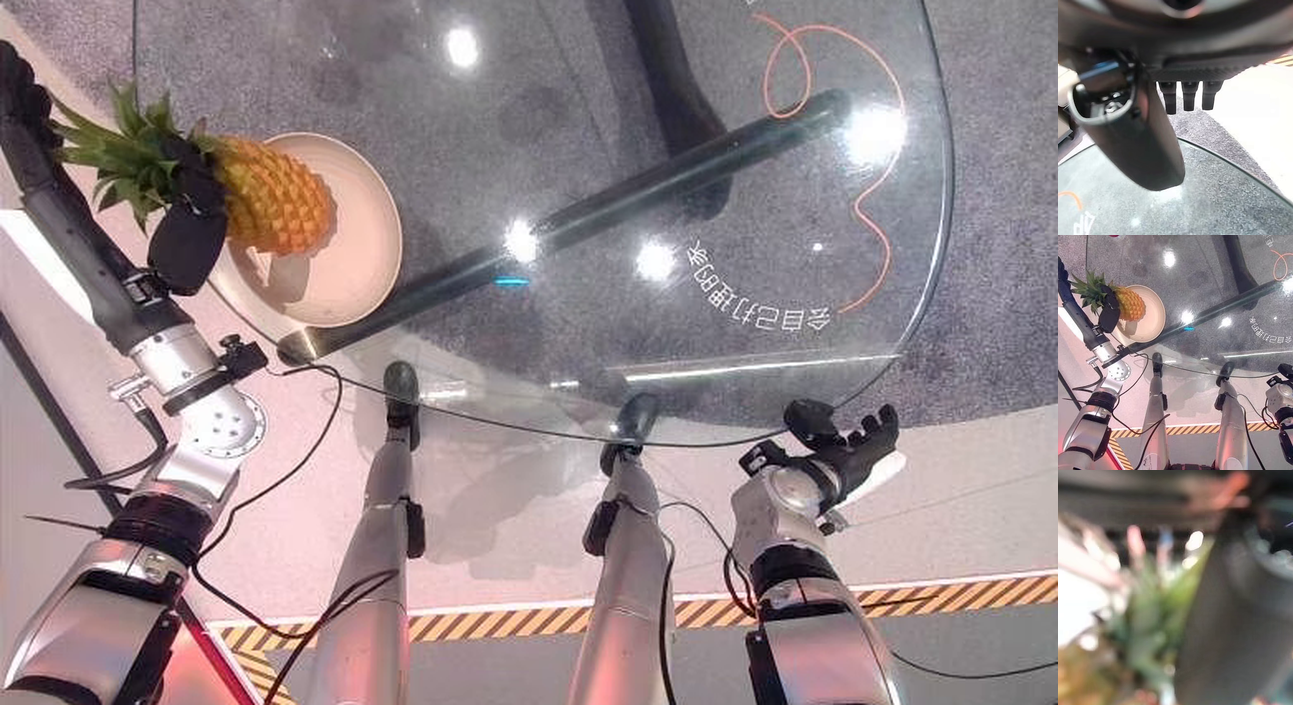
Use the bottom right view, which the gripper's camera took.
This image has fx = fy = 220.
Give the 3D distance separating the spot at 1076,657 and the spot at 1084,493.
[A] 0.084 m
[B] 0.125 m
[A]

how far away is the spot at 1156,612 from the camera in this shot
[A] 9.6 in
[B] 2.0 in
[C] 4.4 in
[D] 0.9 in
[C]

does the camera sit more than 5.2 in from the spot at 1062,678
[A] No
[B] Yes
[A]

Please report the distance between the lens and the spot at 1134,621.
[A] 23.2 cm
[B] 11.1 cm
[B]

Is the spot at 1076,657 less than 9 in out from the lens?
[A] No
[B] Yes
[B]

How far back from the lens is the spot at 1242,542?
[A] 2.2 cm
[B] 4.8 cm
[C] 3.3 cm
[B]

